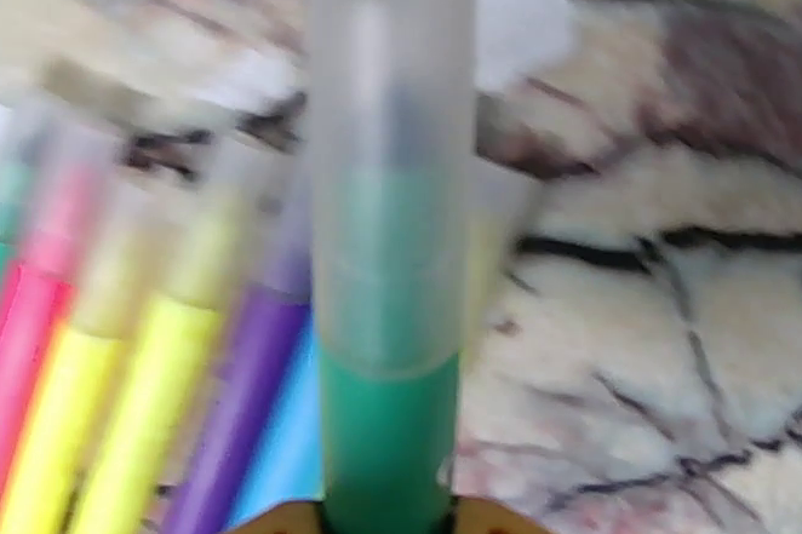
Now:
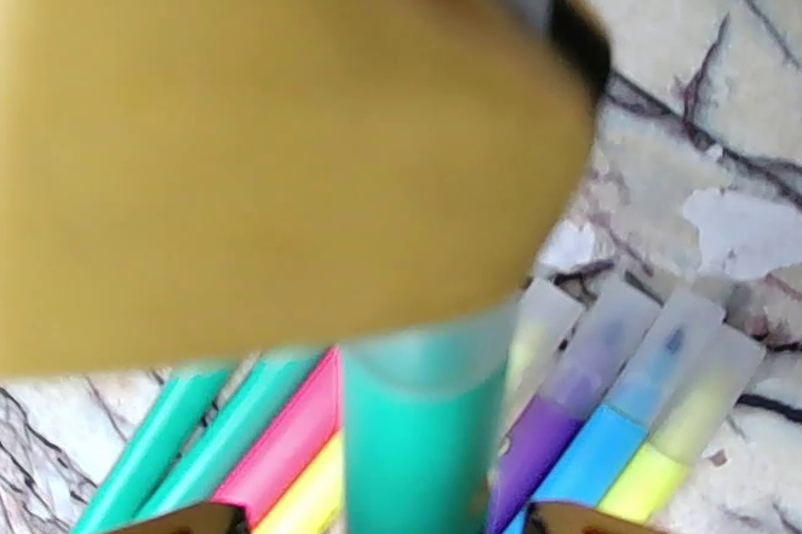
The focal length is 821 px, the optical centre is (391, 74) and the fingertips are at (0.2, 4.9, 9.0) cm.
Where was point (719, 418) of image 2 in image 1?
[495, 275]
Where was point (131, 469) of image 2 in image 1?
out of view
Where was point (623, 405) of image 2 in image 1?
[364, 279]
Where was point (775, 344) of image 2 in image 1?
[552, 167]
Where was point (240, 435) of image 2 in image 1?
out of view
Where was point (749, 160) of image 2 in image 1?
out of view
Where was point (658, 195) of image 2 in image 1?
out of view
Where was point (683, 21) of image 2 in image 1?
out of view
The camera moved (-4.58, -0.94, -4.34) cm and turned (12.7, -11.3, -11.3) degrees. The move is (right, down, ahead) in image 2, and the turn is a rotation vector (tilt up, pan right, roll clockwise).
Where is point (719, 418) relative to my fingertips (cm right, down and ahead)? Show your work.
Same point in image 1: (495, 275)
Lens distortion: too large to triangulate
Depth ≈ 17.5 cm
Right of the camera ≈ 8.1 cm
Down from the camera ≈ 8.5 cm
Offset = (right, down, depth) - fingertips = (8.1, 8.5, 17.5) - (0.2, 4.9, 9.0) = (7.9, 3.6, 8.5) cm
Would the fingertips close on that exact spot? no
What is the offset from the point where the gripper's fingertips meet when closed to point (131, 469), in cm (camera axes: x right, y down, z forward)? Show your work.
Same point in image 1: out of view, so can't triangulate
Depth ≈ 21.6 cm
Right of the camera ≈ -7.9 cm
Down from the camera ≈ 12.0 cm
Offset = (right, down, depth) - fingertips = (-7.9, 12.0, 21.6) - (0.2, 4.9, 9.0) = (-8.1, 7.1, 12.6) cm
Would the fingertips close on that exact spot? no
